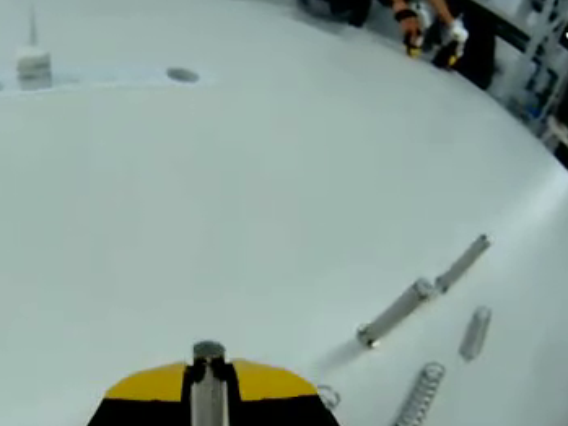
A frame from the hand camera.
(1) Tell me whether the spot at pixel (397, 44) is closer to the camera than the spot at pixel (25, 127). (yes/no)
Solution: no
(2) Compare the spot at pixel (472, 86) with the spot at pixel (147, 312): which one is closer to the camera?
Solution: the spot at pixel (147, 312)
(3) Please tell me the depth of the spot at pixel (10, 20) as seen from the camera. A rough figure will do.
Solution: 37 cm
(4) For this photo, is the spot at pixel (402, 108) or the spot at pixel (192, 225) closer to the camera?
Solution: the spot at pixel (192, 225)
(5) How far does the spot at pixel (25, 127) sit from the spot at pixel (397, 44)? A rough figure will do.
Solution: 143 cm
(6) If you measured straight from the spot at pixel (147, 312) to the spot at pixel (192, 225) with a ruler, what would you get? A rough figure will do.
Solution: 7 cm
